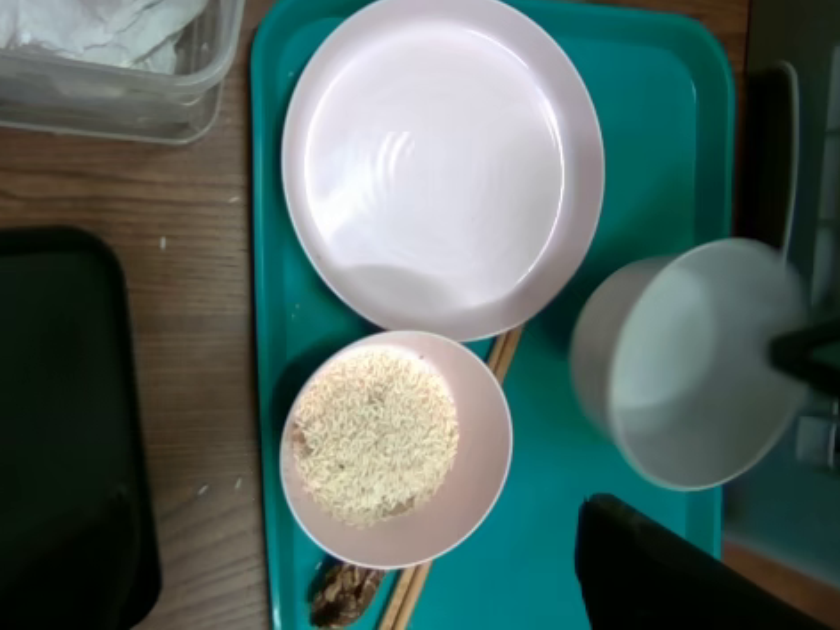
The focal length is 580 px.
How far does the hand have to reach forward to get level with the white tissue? 20.3 centimetres
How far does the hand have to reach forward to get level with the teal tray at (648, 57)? 32.3 centimetres
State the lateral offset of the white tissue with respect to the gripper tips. 11.1 centimetres to the left
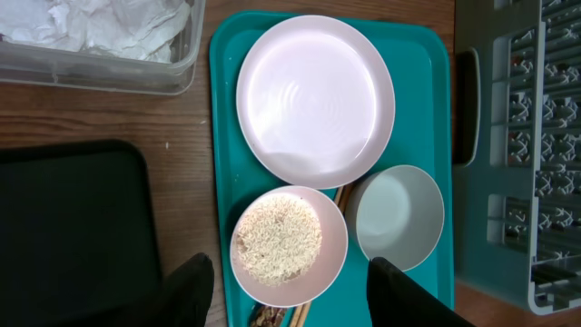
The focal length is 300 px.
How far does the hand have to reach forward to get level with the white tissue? 19.8 centimetres
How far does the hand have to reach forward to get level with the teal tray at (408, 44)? 33.6 centimetres
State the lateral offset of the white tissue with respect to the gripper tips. 13.8 centimetres to the left
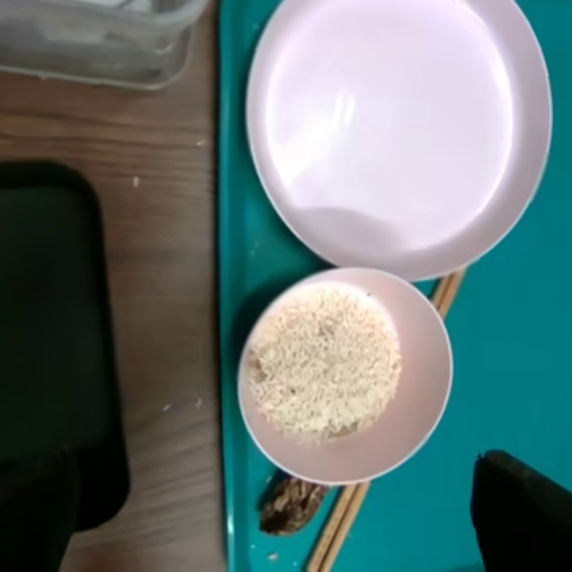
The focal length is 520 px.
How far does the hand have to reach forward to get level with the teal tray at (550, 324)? 23.7 centimetres
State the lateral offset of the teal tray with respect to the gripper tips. 18.8 centimetres to the right
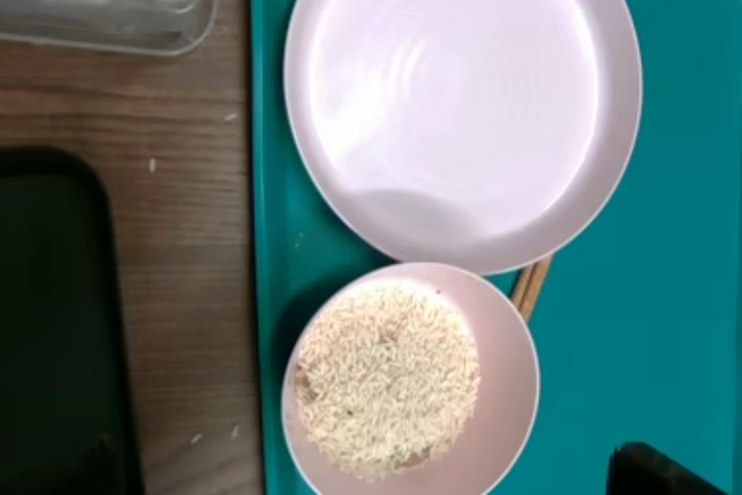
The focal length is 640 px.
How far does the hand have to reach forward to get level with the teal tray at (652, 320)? 24.2 centimetres
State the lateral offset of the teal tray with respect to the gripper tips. 16.6 centimetres to the right
